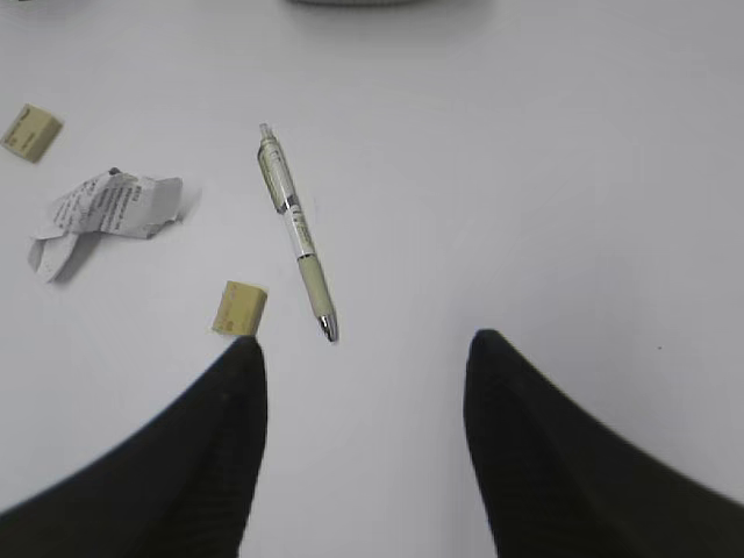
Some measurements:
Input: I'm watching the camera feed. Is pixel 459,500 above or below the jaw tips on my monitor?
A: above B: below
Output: B
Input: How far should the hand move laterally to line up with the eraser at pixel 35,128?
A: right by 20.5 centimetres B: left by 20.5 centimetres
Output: B
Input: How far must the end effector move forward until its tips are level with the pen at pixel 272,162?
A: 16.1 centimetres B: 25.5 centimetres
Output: B
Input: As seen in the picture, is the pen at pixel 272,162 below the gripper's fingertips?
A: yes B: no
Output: B
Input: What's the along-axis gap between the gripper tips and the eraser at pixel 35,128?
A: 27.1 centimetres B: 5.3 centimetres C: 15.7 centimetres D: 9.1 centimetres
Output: A
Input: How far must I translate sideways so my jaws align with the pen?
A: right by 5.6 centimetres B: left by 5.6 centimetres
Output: B
